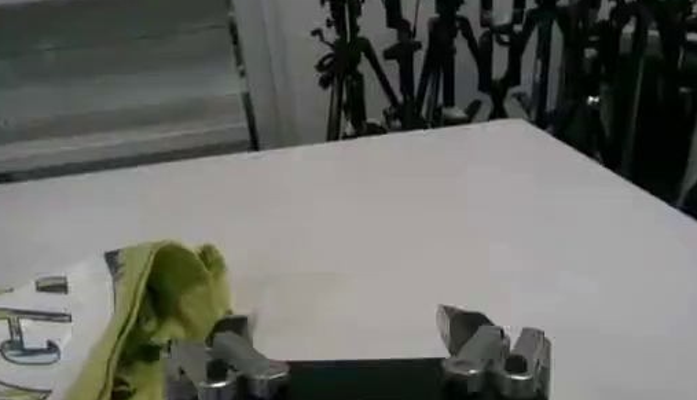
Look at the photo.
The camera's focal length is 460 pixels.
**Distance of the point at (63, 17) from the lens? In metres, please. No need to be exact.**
1.35 metres

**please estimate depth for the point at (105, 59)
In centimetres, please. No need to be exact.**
140 centimetres

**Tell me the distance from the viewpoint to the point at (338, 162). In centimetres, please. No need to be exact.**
62 centimetres

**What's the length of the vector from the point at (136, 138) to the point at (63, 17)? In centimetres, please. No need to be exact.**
54 centimetres

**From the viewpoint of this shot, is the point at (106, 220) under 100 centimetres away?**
Yes

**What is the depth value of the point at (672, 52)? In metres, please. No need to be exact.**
1.14 metres

